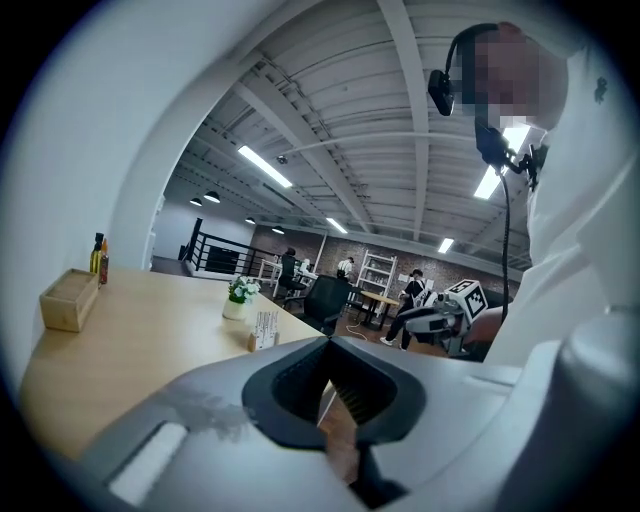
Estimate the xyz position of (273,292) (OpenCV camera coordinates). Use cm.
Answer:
(-123.8, 82.6, 356.6)

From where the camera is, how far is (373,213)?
4193 mm

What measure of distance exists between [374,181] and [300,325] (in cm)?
306.9

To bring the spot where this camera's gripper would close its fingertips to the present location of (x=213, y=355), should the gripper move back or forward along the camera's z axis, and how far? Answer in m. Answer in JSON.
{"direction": "forward", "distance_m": 0.220}

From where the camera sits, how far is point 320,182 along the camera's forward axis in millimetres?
3343

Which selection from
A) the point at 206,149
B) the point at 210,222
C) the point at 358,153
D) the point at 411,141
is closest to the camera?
the point at 411,141

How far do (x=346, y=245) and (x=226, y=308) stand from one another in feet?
14.79

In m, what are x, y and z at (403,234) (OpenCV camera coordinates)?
(2.537, -0.784, 4.477)

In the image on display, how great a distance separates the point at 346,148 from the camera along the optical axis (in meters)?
2.20

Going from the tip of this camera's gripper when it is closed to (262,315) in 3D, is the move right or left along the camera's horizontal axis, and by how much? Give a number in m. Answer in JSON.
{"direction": "left", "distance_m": 0.212}

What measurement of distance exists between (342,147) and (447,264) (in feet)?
13.94

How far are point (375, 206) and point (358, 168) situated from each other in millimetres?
1418

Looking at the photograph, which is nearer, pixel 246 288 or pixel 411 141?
pixel 246 288

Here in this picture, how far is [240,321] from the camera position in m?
0.58

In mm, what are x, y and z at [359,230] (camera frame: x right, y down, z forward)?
(1182, -949, 4905)

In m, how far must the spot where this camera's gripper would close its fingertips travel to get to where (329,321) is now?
1.38

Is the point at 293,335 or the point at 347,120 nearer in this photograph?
the point at 293,335

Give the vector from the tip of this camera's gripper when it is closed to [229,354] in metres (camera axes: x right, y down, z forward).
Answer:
(-0.290, 0.232, 0.255)

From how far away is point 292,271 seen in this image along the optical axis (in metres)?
3.29

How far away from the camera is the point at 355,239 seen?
4.88 metres

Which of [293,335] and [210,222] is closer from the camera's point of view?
[293,335]

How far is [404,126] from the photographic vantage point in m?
1.42

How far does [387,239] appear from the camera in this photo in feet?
15.40

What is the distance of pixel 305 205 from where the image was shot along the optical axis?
4.49 metres

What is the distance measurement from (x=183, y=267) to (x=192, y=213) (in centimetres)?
201.5

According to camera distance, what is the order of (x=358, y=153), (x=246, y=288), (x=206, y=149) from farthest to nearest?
(x=206, y=149) → (x=358, y=153) → (x=246, y=288)

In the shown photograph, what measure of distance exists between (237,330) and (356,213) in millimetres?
3811
